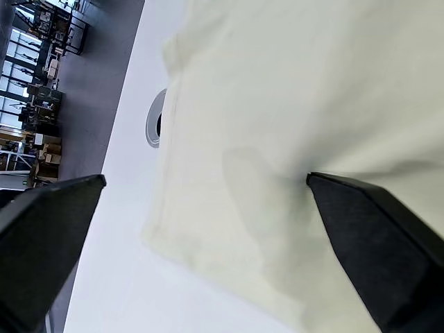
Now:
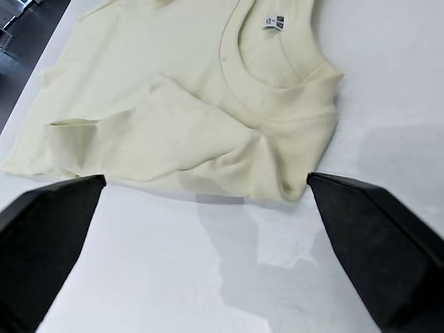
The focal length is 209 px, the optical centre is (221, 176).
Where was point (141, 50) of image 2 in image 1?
out of view
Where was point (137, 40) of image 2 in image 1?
out of view
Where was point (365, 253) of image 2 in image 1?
on the gripper
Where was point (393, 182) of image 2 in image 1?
out of view
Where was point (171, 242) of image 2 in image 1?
out of view
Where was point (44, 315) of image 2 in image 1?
on the gripper
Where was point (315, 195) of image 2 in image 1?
on the gripper
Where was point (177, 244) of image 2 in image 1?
out of view
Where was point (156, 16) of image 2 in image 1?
out of view
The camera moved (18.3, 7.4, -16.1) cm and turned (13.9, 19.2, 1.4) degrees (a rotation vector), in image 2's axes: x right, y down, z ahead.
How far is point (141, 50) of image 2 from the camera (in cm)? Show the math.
Match in image 1: out of view, so can't triangulate
Depth by eye ~ 29.1 cm
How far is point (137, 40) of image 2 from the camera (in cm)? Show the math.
Match in image 1: out of view, so can't triangulate
Depth by eye ~ 30.8 cm
